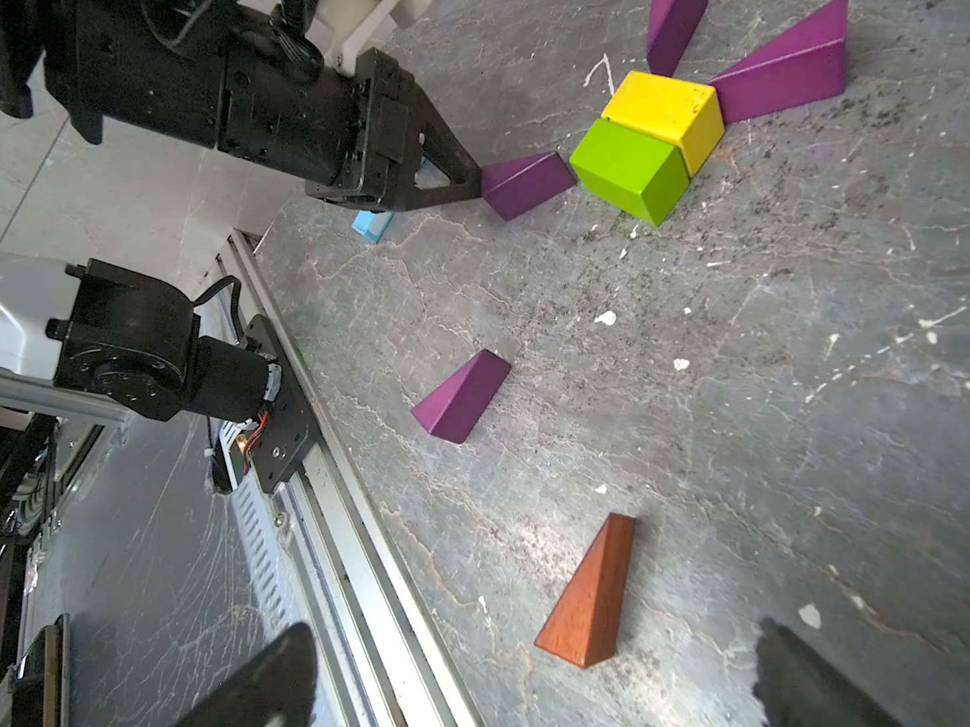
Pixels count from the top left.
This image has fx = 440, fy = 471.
Aligning the TCP with the yellow brick at pixel column 662, row 106 requires a shift to the right.
In the wrist camera view, aligning the jaws with the green brick at pixel column 627, row 165 takes a move of 0.042 metres to the right and 0.082 metres up.
Aligning the fingers with the yellow brick at pixel column 662, row 106, as seen in the wrist camera, takes a vertical move of 0.109 metres up.
Along where the gripper points, the separation between its tips and the green brick at pixel column 627, row 165 is 0.204 metres.
The remaining forward travel before the fingers are even with the yellow brick at pixel column 662, row 106 is 0.215 metres.
